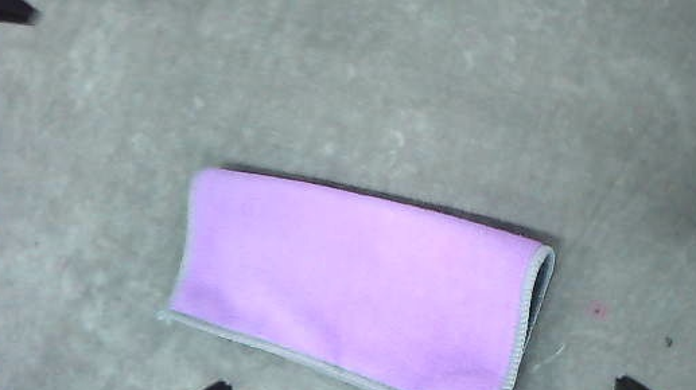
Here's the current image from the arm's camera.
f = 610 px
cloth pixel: (357, 291)
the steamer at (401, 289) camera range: Can't see any steamer.
